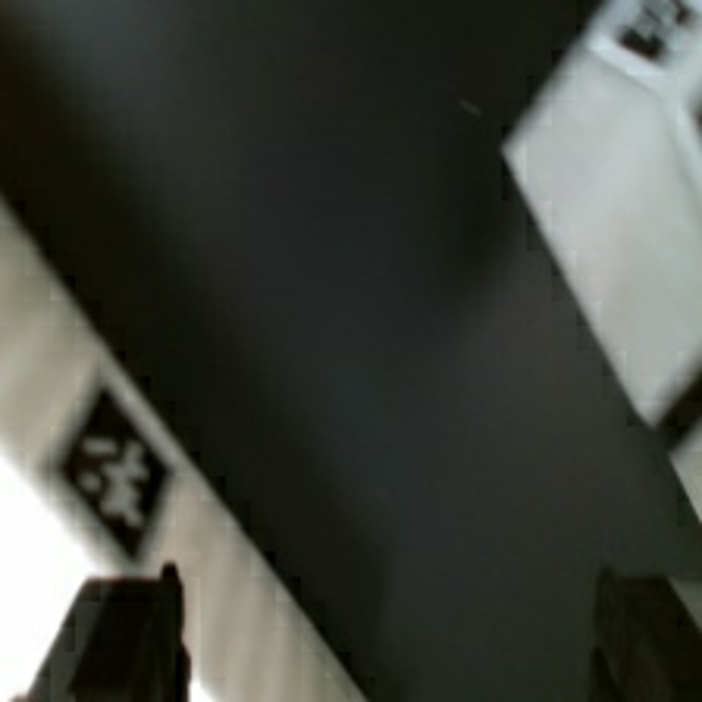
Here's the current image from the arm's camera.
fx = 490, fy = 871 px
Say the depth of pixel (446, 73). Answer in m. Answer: Roughly 0.104 metres.
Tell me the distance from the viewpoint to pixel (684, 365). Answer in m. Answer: Roughly 0.086 metres.
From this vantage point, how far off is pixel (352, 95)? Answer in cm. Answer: Roughly 10.5 centimetres.
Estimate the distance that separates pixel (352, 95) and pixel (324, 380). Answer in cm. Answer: Roughly 3.9 centimetres.
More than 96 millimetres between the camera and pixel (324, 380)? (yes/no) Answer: Yes.
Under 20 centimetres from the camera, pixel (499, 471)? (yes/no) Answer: Yes.
